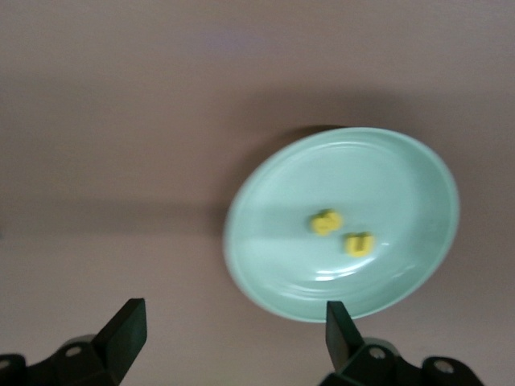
**The green plate at <390, 188>, left of the hand or right of it?**
right

**How far ahead of your fingertips is the green plate at <390, 188>, counting only the way the gripper faces?**
approximately 11.4 centimeters

